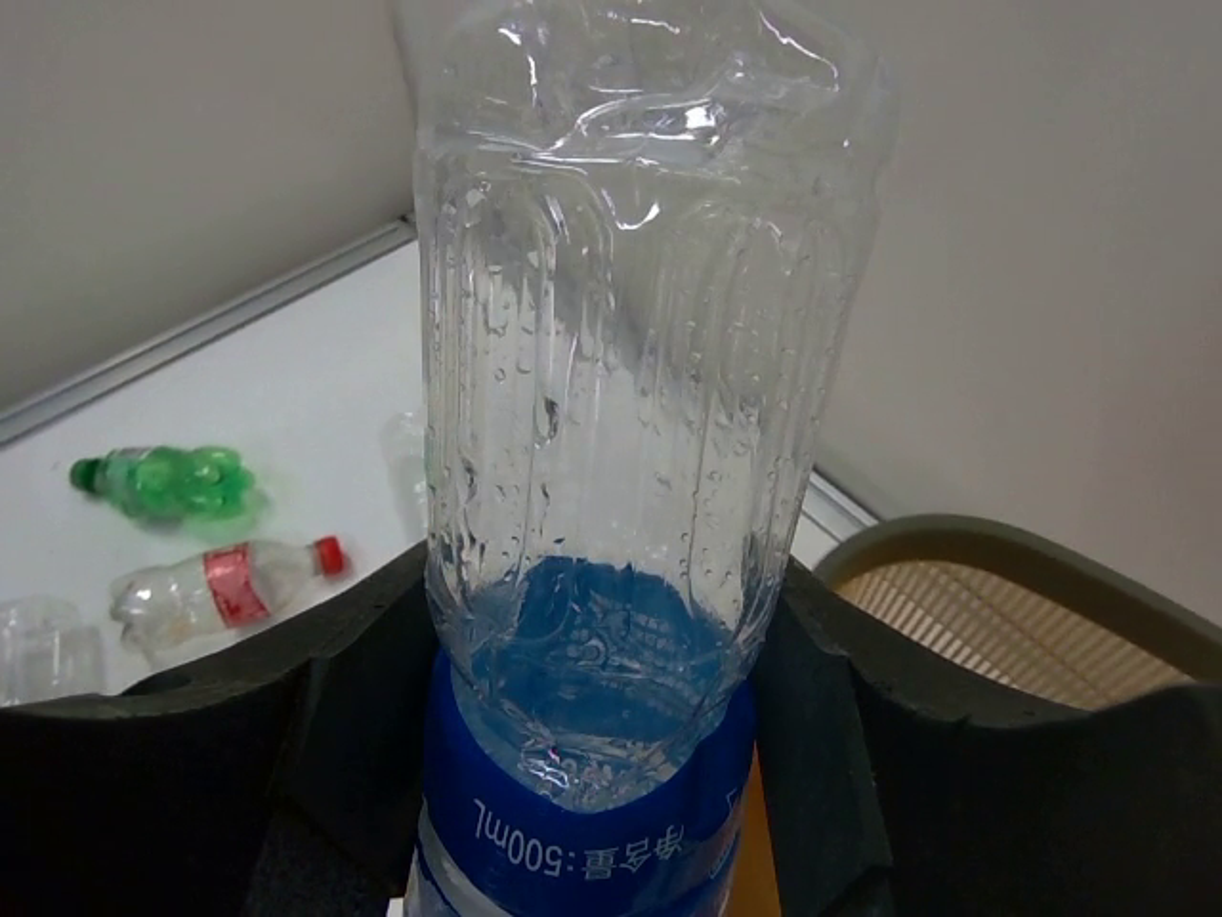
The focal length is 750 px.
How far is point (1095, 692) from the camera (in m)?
0.322
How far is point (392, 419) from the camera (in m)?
0.708
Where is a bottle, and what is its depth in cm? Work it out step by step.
Location: (243, 583)
Edge pixels: (114, 620), (345, 558)
Apparent size = sqrt((345 - 114)^2 + (620 - 558)^2) = 239 px
Real size: about 18.0 cm
Distance = focal length * real size / apparent size = 750 * 18.0 / 239 = 56.5 cm
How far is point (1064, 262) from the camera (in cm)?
41.6
